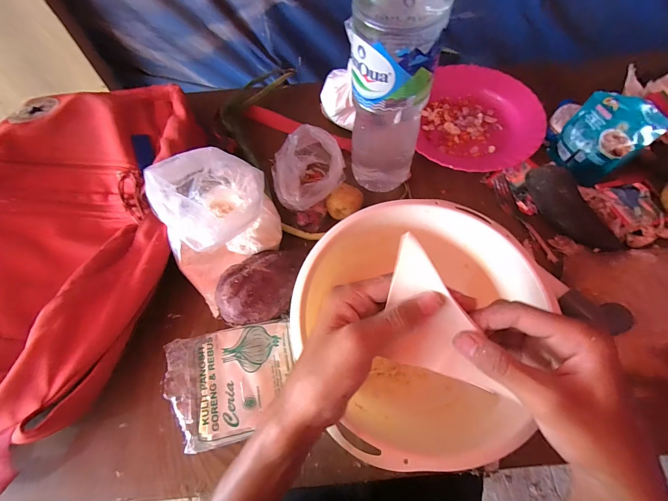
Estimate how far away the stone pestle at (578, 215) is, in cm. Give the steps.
Edges: (544, 165), (609, 251)
Physical size: about 13.9 cm
Apparent size = sqrt((609 - 544)^2 + (251 - 165)^2) = 108 px
Focal length: about 320 px
Distance from the camera = focal length * physical size / apparent size = 320 * 13.9 / 108 = 41.2 cm
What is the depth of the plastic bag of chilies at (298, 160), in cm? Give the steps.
Edges: (305, 124), (305, 210)
Physical size: about 11.7 cm
Apparent size = 210 - 124 = 86 px
Distance from the camera = focal length * physical size / apparent size = 320 * 11.7 / 86 = 43.5 cm
